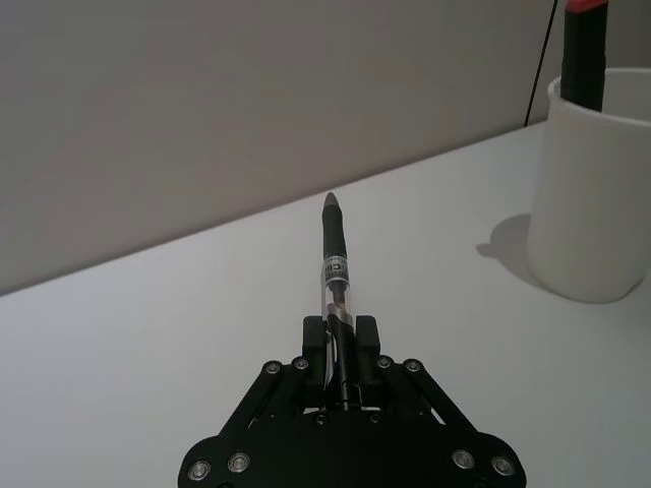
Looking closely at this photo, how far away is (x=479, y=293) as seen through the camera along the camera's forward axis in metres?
0.251

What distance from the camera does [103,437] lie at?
19.2cm

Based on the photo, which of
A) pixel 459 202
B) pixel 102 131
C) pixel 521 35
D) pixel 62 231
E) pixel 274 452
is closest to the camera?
pixel 274 452

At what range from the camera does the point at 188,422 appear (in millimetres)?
195

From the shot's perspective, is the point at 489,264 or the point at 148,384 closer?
the point at 148,384

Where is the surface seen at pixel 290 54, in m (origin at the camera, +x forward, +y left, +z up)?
(0.287, 0.025, 0.138)

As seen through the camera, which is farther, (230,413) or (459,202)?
(459,202)

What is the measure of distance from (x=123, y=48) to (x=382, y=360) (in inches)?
9.15

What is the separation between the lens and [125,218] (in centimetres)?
29.5

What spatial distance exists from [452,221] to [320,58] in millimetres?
160

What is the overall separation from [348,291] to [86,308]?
187 millimetres

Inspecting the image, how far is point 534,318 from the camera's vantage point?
0.758ft

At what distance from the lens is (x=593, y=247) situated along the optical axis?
0.701ft

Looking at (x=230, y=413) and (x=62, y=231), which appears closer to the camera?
(x=230, y=413)

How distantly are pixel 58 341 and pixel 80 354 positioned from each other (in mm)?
23

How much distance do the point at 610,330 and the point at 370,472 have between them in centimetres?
18.9

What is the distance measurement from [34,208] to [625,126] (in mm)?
334

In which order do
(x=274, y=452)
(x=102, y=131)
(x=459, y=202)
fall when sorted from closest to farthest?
(x=274, y=452)
(x=102, y=131)
(x=459, y=202)

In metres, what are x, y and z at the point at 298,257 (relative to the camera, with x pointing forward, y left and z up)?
(0.291, 0.019, -0.009)

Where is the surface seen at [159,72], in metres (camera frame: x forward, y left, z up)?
(0.254, 0.106, 0.111)

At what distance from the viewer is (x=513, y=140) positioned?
0.414 metres

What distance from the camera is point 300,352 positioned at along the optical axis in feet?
0.737

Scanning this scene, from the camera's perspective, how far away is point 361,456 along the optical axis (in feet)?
0.349
